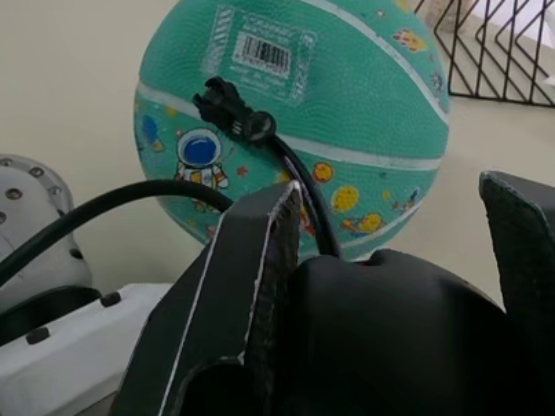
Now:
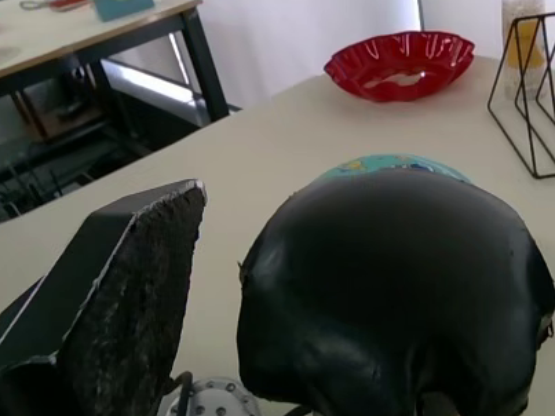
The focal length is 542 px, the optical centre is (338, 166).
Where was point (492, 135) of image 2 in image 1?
hidden
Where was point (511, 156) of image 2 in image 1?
hidden
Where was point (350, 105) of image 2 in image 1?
out of view
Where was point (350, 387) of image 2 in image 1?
on the gripper
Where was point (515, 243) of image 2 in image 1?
on the gripper
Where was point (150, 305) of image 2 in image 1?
on the gripper
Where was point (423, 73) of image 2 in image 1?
out of view
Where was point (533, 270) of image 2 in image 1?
on the gripper
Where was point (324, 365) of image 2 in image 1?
on the gripper
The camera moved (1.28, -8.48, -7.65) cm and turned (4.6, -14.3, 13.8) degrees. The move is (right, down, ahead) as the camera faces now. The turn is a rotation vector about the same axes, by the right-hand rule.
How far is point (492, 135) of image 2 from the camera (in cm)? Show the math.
Match in image 1: hidden, so can't triangulate
Depth ≈ 69.1 cm
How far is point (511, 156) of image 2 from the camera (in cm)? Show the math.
Match in image 1: hidden, so can't triangulate
Depth ≈ 64.1 cm
